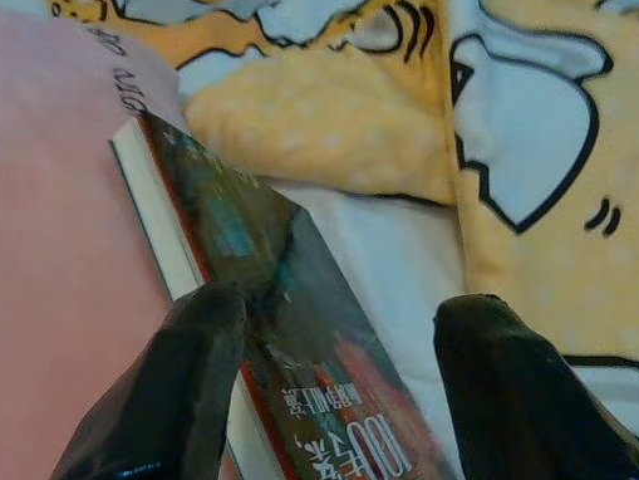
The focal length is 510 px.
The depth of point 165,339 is 0.075 metres.
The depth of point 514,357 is 0.075 metres.
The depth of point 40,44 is 0.233 metres.
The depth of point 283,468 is 0.135 metres.
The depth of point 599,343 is 0.251 metres.
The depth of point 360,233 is 0.308 metres.
